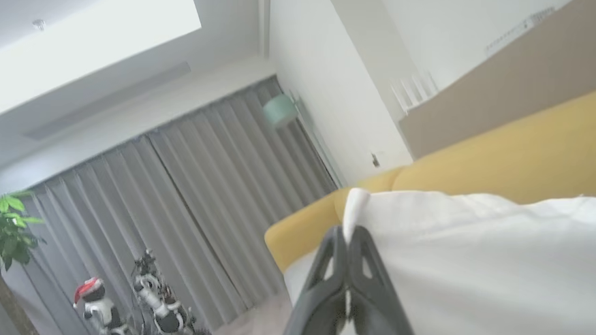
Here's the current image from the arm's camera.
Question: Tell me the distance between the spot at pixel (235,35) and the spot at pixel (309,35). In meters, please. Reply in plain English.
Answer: The Euclidean distance from the spot at pixel (235,35) to the spot at pixel (309,35) measures 1.20 meters.

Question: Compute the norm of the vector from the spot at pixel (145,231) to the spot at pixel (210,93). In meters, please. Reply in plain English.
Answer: The spot at pixel (145,231) and the spot at pixel (210,93) are 1.51 meters apart.

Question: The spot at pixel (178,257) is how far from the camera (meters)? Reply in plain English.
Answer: The camera depth at the spot at pixel (178,257) is 3.37 meters.

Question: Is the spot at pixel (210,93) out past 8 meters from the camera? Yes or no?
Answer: No.

